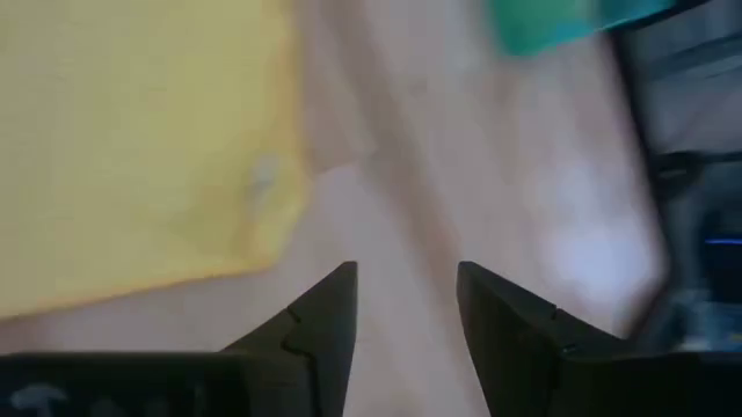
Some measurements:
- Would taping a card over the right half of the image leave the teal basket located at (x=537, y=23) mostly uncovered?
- no
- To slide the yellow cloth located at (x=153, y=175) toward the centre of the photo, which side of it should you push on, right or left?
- left
